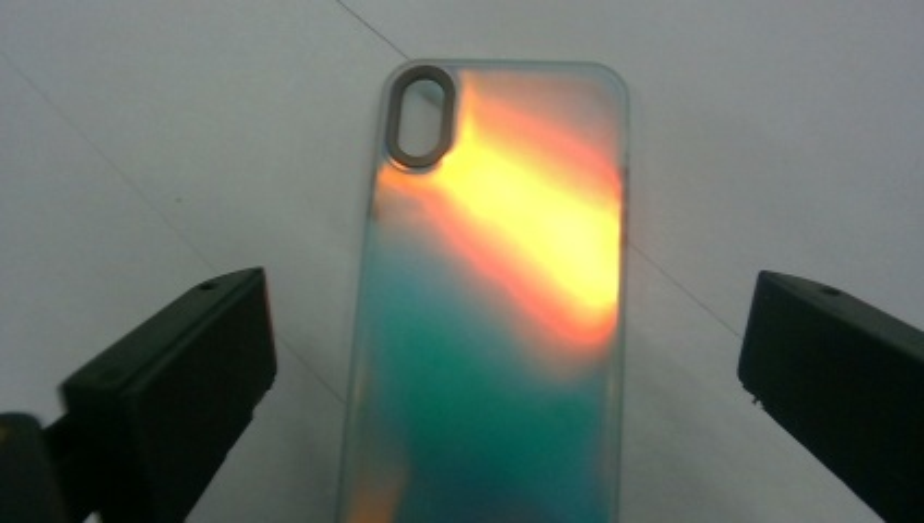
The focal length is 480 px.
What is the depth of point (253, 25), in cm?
16.1
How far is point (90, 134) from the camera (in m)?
0.158
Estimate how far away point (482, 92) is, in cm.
15.1
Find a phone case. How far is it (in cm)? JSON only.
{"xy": [482, 434], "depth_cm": 13.6}
